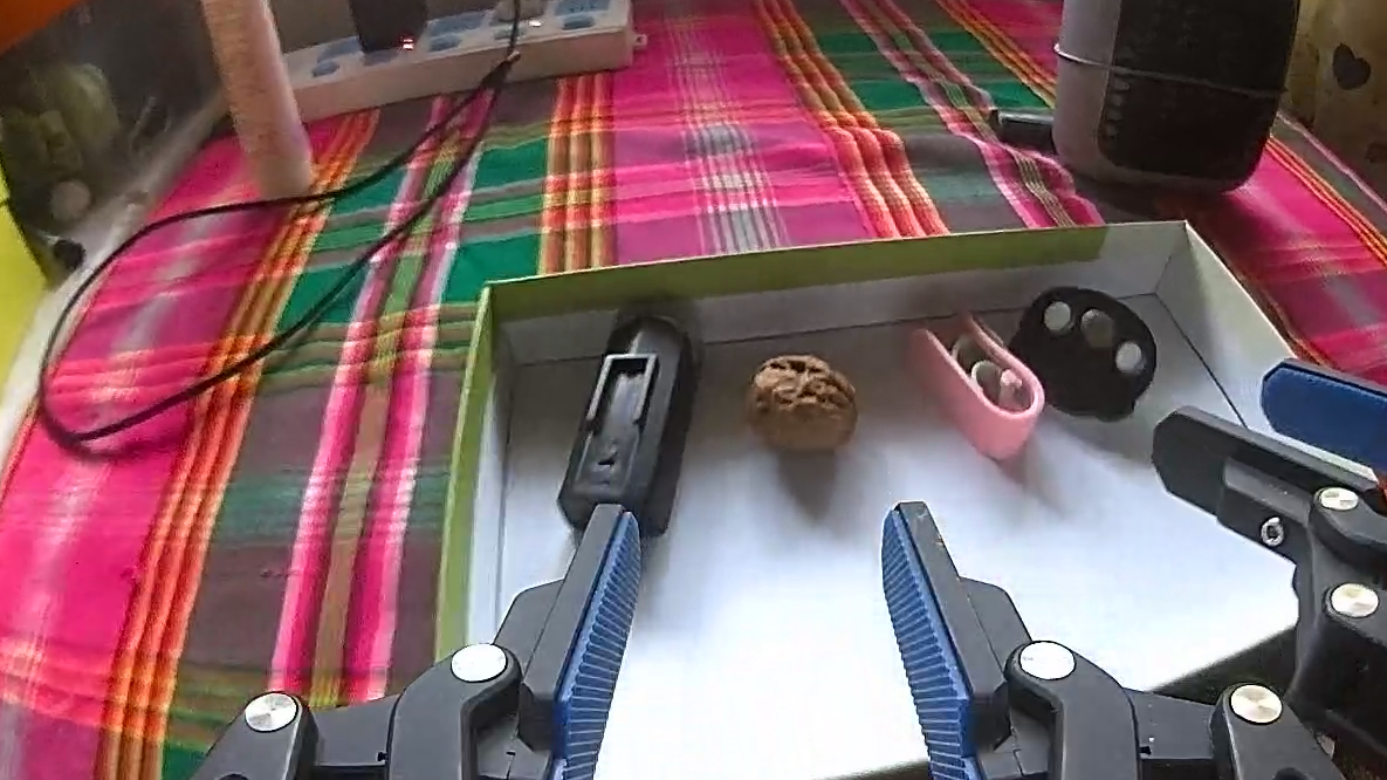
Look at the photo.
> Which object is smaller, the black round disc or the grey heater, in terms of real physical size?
the black round disc
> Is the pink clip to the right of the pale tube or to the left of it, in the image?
right
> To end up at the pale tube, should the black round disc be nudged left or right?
left
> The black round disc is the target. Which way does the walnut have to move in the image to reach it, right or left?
right
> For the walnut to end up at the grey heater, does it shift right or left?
right
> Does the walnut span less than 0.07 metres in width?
yes
